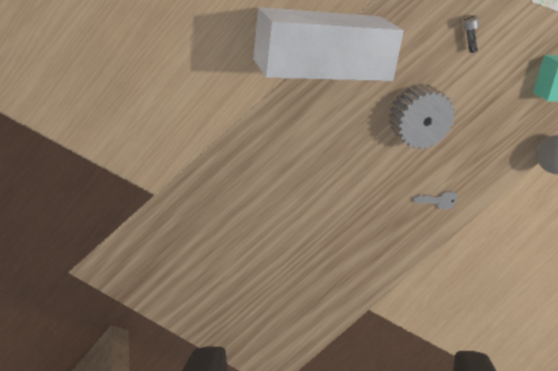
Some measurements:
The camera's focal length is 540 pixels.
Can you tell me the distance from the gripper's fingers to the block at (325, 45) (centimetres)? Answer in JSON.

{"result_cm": 29.6}

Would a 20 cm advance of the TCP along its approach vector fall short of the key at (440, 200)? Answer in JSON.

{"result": true}

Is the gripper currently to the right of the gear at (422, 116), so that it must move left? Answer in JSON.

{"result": false}

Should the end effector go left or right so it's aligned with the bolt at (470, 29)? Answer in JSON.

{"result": "right"}

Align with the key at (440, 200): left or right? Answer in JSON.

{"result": "right"}

